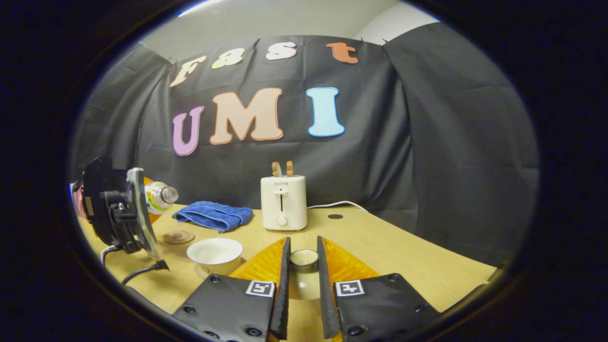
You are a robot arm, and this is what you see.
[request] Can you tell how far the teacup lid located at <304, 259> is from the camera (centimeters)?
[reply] about 11.3 cm
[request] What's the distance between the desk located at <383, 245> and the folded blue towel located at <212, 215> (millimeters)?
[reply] about 496 mm
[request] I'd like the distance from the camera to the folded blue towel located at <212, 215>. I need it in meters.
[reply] about 0.430 m
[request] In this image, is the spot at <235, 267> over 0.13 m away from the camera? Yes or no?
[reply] yes
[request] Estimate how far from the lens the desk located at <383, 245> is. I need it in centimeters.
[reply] about 29.0 cm
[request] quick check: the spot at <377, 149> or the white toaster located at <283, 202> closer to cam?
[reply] the white toaster located at <283, 202>
